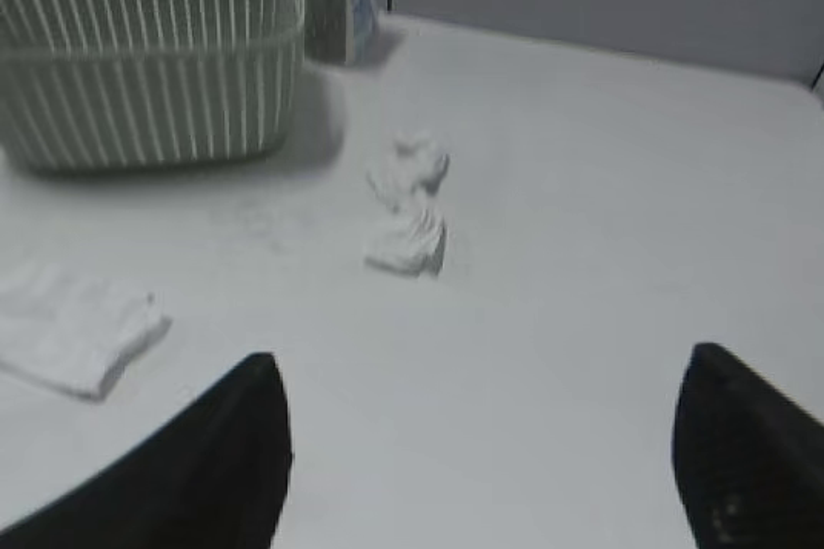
### left or right of the jaws: the basket at (156, 68)
left

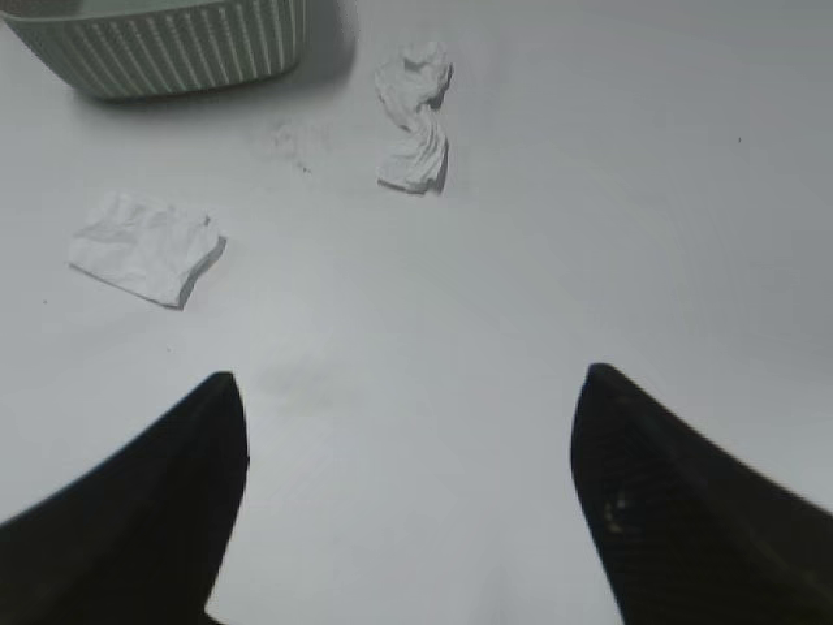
### left or right of the jaws: the basket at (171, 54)
left

